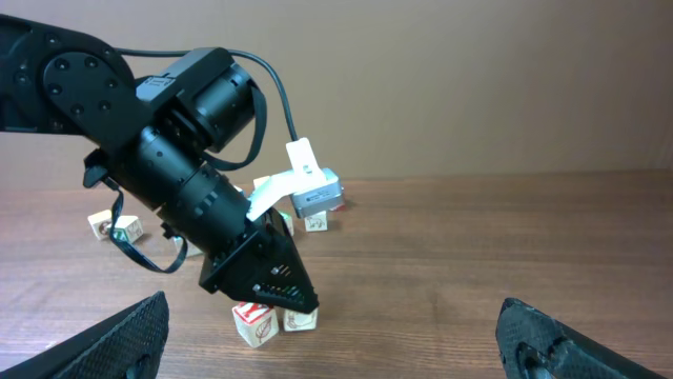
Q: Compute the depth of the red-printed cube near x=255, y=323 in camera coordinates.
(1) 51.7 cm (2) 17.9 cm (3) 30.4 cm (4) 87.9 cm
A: 3
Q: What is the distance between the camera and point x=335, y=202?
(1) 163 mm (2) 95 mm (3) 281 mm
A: 3
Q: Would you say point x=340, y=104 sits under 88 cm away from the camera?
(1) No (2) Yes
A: 2
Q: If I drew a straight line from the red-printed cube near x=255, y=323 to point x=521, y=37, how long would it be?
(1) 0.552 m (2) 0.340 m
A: 1
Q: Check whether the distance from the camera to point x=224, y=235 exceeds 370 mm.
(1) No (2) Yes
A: 1
